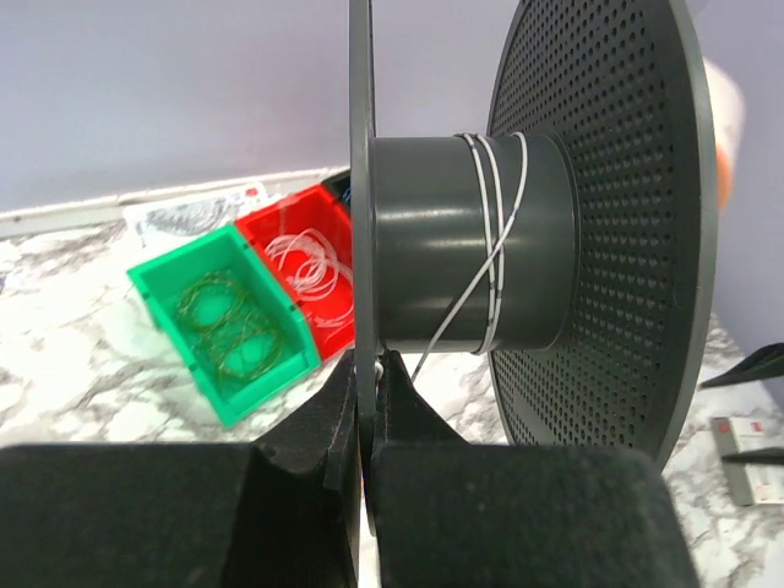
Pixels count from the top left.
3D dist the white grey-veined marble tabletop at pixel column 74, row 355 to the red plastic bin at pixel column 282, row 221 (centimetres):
26.6
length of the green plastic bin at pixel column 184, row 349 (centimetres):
18.2
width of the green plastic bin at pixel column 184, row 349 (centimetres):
12.0
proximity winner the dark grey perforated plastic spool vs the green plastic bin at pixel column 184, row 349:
dark grey perforated plastic spool
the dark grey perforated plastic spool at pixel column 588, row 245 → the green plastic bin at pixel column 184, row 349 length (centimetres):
41.4
